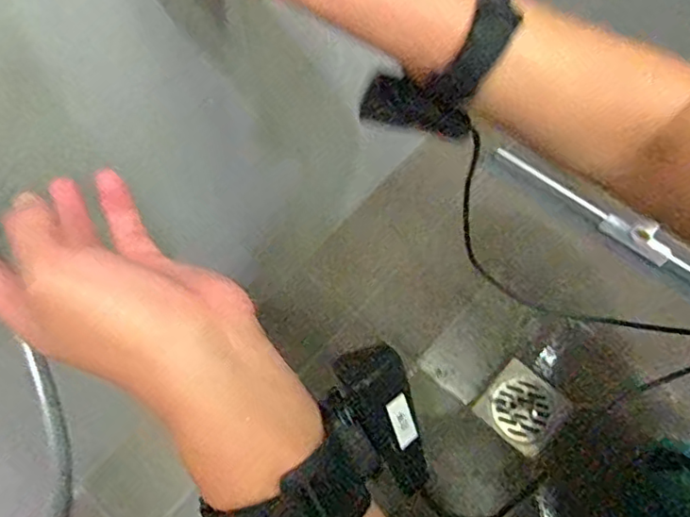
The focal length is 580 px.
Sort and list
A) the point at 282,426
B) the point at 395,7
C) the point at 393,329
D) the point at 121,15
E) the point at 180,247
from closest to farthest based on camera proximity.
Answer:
the point at 282,426
the point at 395,7
the point at 121,15
the point at 180,247
the point at 393,329

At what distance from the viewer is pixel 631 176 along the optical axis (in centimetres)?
33.3

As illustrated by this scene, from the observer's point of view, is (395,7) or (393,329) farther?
(393,329)

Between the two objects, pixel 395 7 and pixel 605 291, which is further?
pixel 605 291

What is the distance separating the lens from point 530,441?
768mm

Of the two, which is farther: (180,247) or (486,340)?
(486,340)

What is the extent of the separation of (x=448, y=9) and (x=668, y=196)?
0.160 m

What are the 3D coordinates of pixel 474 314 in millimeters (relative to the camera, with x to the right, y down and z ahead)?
(183, 79, 826)

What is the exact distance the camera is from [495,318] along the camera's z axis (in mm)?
822

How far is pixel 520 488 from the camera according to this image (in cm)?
75.0

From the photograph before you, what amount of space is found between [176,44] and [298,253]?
17.33 inches

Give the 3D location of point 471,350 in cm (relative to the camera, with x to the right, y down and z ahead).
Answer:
(17.5, 12.8, 81.1)

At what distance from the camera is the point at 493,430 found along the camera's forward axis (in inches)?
30.50

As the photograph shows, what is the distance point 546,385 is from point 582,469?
0.112 metres

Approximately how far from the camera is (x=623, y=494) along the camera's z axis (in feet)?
2.423

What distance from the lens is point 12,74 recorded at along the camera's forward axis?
12.90 inches

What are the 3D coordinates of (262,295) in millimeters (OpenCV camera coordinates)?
(-110, 50, 782)

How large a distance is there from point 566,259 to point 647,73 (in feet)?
1.741

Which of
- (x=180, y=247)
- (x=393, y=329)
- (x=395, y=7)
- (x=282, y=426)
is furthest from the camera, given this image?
(x=393, y=329)

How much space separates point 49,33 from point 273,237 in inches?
19.21

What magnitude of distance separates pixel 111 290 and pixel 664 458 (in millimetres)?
759

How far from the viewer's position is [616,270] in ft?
2.595

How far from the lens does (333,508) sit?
240 mm
